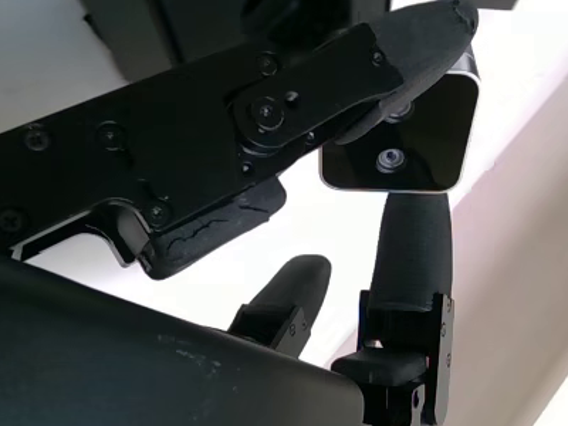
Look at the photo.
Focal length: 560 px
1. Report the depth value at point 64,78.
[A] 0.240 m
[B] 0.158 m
B
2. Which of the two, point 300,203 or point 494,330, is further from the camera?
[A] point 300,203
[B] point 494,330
B
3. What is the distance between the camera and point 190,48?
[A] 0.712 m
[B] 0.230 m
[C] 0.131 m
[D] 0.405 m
C
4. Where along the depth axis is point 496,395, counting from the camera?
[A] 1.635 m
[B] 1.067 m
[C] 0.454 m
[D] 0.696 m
D
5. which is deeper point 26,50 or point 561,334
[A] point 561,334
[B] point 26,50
A
